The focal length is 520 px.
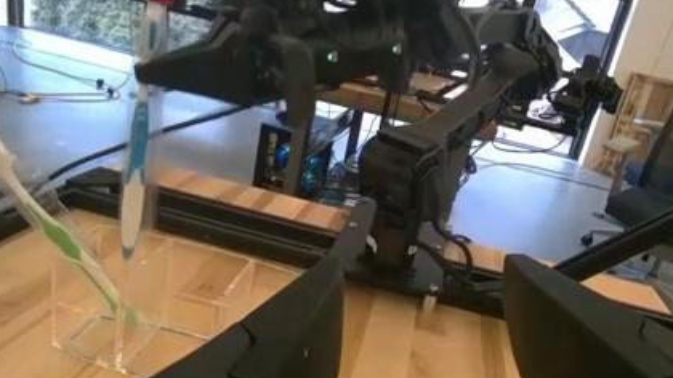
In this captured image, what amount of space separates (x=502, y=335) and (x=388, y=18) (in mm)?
328

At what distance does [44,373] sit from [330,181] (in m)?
2.281

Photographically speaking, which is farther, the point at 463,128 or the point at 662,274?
the point at 662,274

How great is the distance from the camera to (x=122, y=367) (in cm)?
39.3

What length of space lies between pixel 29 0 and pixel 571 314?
556.7cm

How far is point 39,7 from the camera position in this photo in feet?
15.288

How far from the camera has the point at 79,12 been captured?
4.594m

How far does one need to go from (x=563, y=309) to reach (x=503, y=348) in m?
0.456

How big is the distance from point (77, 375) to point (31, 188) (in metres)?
0.136

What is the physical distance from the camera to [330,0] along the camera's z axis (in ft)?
1.282

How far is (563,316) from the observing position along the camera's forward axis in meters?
0.077

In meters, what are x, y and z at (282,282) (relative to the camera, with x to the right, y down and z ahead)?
(-0.053, 0.095, 0.538)

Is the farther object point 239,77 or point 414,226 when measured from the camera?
point 414,226

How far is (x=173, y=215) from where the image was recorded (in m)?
0.608

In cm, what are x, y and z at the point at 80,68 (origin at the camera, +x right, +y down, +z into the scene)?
(-208.0, -99.4, 440.3)

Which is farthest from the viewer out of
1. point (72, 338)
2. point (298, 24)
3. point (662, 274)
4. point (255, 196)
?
point (662, 274)

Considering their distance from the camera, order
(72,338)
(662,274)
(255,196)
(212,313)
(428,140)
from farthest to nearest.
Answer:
(662,274) > (255,196) > (428,140) > (212,313) > (72,338)

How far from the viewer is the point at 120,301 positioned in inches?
15.50

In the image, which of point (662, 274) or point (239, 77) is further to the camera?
point (662, 274)

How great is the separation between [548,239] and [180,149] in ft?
7.314

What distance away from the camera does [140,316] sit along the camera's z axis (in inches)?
17.78

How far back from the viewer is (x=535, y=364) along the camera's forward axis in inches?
3.42

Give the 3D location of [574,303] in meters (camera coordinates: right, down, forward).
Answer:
(0.037, 0.018, 0.078)
